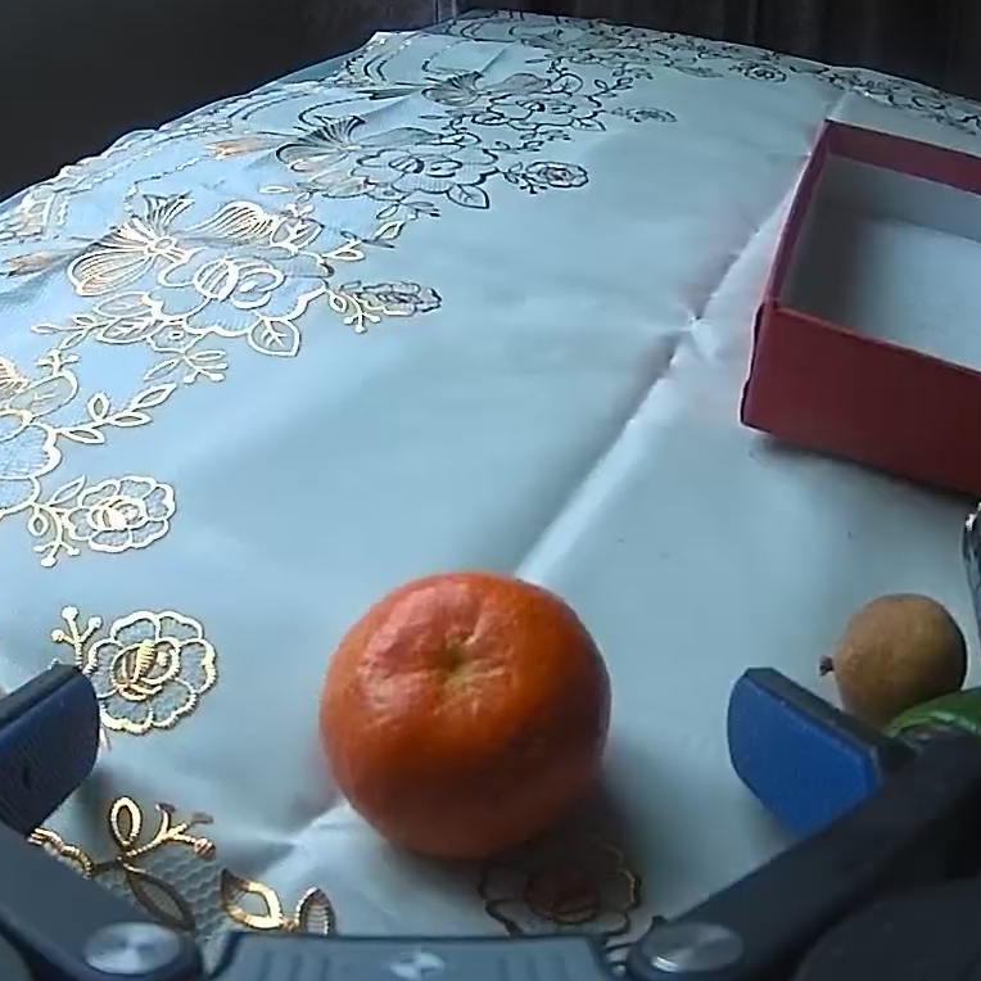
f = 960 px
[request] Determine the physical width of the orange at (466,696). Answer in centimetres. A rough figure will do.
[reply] ~4cm
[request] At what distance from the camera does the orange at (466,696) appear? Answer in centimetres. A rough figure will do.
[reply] ~13cm
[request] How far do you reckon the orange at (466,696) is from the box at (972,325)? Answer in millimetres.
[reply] ~237mm
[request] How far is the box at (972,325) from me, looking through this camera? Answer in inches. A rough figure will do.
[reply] ~11in
